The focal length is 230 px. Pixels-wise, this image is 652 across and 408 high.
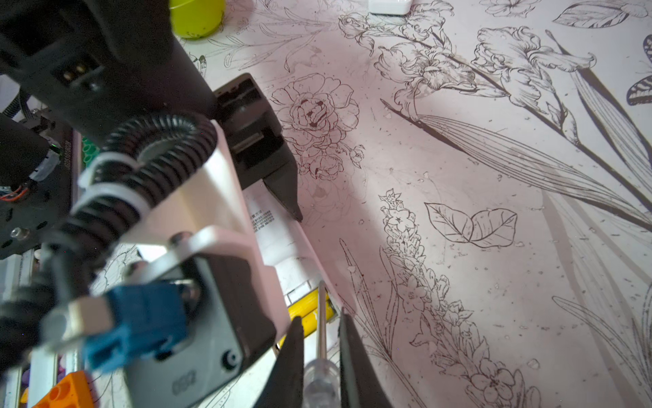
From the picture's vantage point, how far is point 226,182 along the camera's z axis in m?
0.09

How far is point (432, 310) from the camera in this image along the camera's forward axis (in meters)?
0.16

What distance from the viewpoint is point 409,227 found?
0.18 m

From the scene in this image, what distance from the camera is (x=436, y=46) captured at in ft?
0.87

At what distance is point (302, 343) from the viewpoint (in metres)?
0.07

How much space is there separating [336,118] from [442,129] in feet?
0.34

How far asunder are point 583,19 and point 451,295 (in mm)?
324

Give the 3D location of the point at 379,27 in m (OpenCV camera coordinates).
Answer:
(0.076, -0.206, 0.295)

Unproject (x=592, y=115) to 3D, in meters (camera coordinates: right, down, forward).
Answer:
(0.239, -0.069, 0.202)

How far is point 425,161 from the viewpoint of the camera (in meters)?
0.21

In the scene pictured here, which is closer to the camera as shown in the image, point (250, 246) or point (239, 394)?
point (250, 246)

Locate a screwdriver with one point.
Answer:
[321, 381]

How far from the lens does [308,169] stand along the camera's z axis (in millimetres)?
223

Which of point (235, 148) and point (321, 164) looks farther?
point (321, 164)

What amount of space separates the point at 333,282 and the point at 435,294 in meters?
0.07

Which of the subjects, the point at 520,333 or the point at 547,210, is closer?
the point at 520,333

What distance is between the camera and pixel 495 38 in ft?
0.84

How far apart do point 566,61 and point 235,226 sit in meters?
0.34
